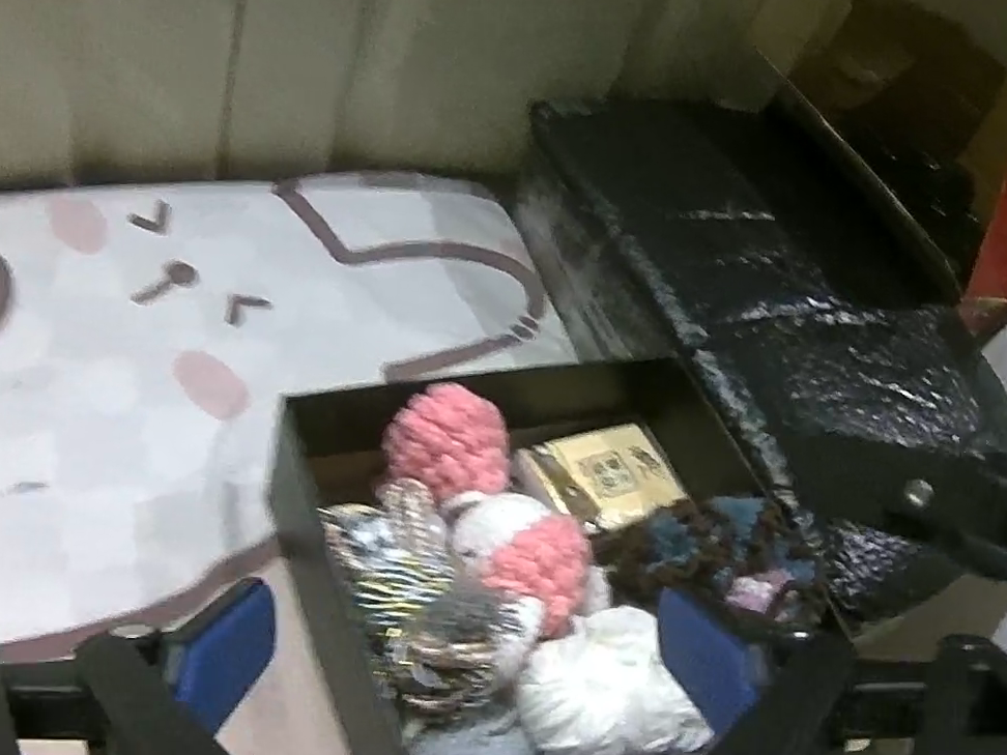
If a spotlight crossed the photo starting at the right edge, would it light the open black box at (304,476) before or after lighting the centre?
After.
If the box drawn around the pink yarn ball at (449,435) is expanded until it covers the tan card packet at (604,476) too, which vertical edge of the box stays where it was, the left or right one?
Left.
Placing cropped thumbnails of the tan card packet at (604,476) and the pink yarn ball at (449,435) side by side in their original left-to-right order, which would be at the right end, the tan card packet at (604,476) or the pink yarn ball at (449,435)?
The tan card packet.
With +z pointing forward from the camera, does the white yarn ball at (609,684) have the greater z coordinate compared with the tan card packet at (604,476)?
No.
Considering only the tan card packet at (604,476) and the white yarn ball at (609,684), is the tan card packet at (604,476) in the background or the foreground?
The background.
